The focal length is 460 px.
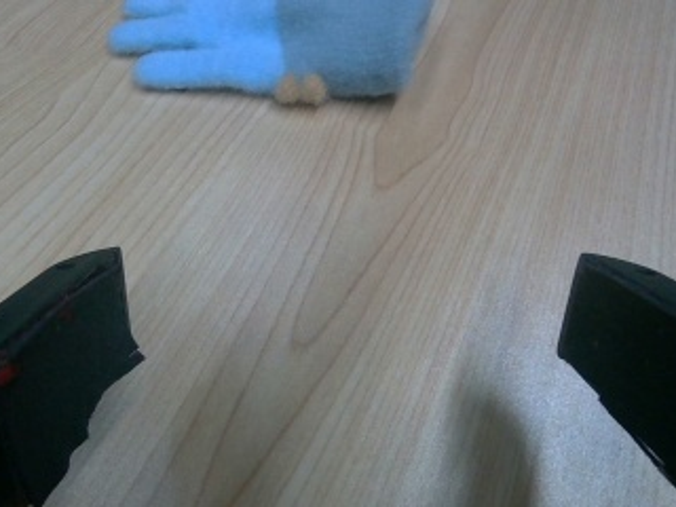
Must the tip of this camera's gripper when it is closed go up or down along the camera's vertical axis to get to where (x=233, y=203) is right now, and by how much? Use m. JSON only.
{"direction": "up", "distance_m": 0.023}

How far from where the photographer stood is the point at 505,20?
0.201 meters

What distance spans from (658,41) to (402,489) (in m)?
0.200

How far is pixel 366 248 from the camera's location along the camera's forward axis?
0.443ft

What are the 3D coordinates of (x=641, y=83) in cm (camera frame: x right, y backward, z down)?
(11.2, -17.8, -6.3)

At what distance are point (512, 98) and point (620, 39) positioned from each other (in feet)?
0.204

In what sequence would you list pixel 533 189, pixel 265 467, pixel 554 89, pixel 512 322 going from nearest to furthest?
pixel 265 467 < pixel 512 322 < pixel 533 189 < pixel 554 89

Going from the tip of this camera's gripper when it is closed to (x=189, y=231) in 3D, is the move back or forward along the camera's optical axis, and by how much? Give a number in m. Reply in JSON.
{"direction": "forward", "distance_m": 0.023}

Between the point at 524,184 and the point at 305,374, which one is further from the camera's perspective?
the point at 524,184

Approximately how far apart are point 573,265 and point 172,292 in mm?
113

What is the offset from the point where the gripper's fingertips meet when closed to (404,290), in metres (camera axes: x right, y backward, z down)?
(0.017, -0.014, 0.003)

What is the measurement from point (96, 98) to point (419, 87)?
12.4cm

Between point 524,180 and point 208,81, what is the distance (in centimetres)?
11.7

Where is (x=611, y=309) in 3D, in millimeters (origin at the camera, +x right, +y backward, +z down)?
(46, -80, 9)

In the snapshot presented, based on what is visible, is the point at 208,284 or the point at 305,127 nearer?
the point at 208,284

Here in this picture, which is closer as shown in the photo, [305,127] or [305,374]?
[305,374]

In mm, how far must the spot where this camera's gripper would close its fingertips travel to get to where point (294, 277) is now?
20

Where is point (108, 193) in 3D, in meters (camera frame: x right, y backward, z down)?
(-0.075, -0.144, -0.020)

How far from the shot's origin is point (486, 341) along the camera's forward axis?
0.394 ft

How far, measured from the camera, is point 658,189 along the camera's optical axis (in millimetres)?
150

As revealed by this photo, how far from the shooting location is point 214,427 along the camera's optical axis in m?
0.106

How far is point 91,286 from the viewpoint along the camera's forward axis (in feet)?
0.241

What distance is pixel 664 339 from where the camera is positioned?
71 mm

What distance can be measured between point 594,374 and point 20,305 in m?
0.096

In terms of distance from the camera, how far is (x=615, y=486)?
0.337 ft

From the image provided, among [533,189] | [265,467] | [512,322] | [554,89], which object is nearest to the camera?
[265,467]

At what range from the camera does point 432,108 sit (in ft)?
0.554
